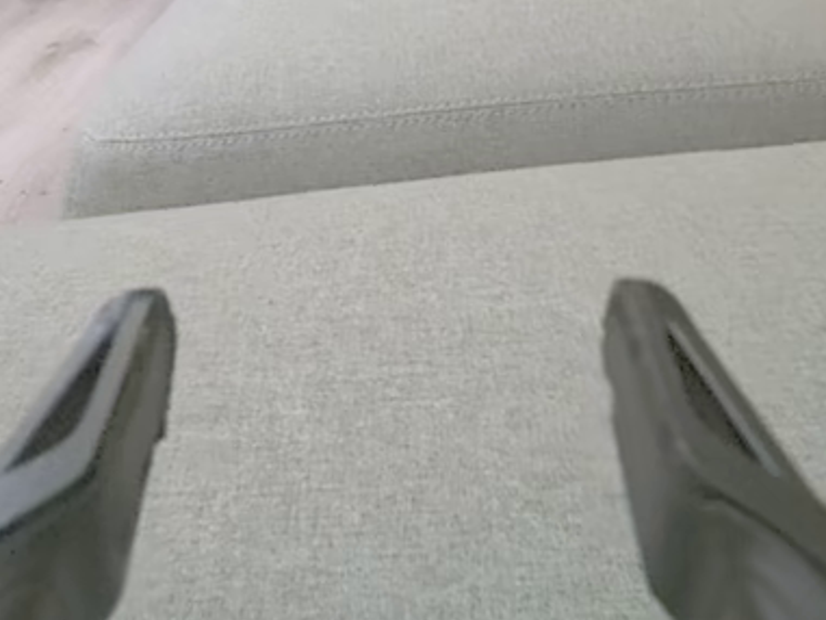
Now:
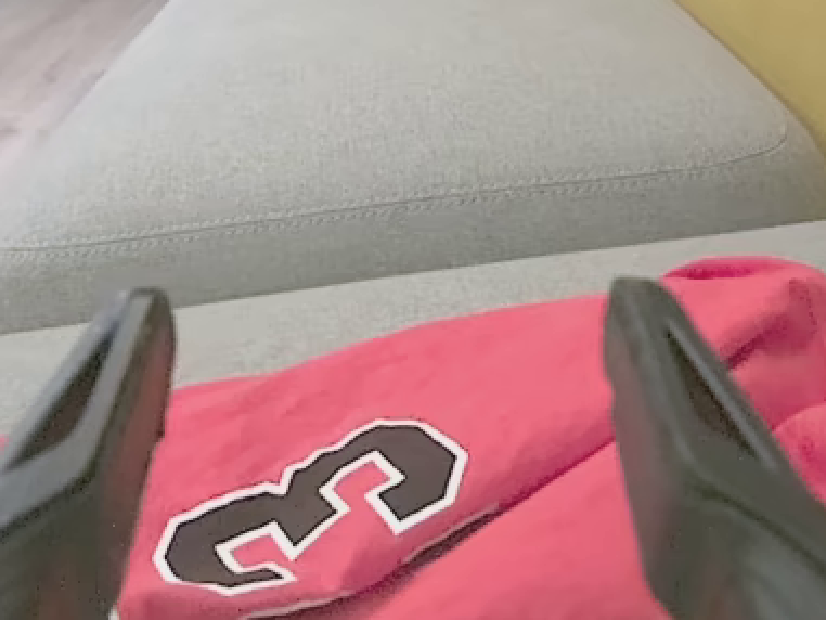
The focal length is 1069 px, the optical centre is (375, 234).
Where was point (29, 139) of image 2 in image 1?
[109, 52]
